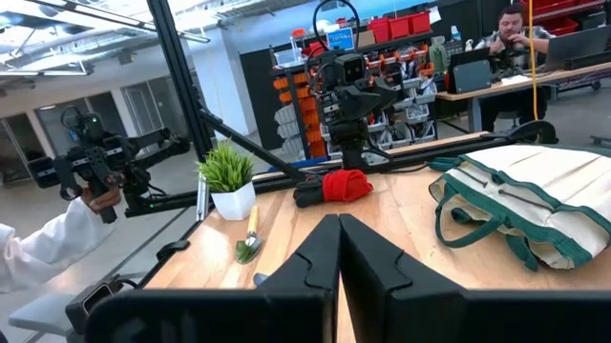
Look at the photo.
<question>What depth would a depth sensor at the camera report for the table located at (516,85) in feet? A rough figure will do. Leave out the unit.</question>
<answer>7</answer>
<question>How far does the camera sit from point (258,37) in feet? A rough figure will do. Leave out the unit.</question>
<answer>16</answer>
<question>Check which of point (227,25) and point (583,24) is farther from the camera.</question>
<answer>point (227,25)</answer>
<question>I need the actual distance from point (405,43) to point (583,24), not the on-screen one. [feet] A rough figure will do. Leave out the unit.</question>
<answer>10</answer>
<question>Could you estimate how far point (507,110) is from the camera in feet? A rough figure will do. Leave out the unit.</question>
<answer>8</answer>
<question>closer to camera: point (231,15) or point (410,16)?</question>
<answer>point (410,16)</answer>
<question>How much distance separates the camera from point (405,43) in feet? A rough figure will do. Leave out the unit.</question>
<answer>7</answer>
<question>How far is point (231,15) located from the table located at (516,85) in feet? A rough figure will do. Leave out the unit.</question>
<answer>14</answer>
